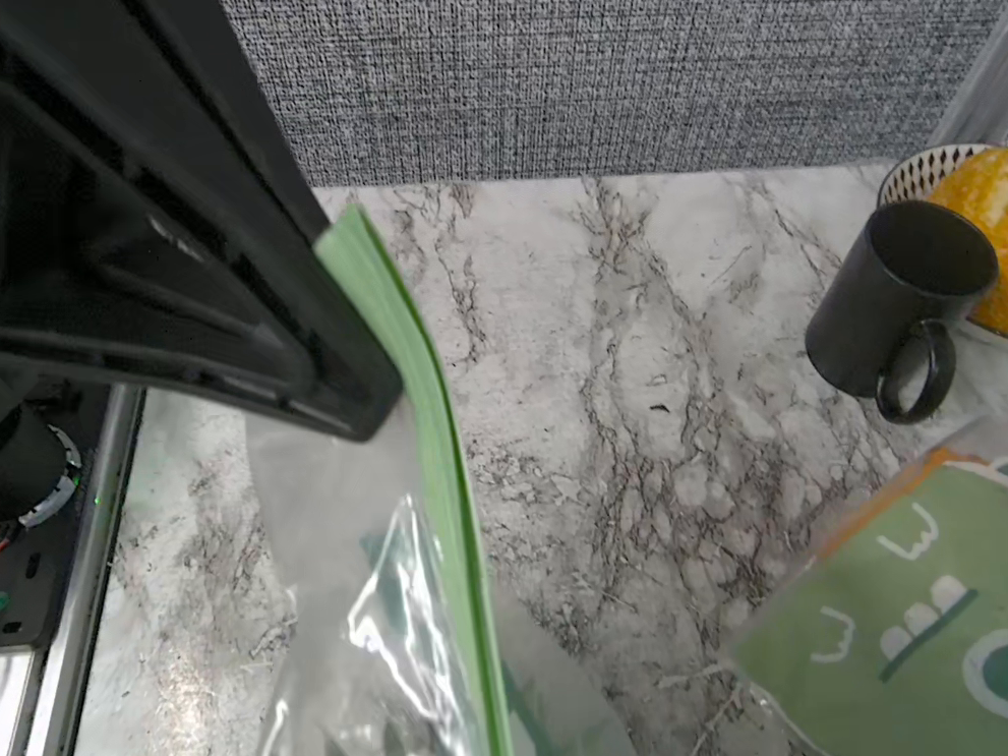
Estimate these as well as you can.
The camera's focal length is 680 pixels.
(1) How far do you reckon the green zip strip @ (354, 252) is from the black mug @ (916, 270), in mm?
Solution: 474
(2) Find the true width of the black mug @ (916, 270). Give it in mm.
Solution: 75
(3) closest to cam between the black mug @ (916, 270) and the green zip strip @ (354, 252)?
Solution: green zip strip
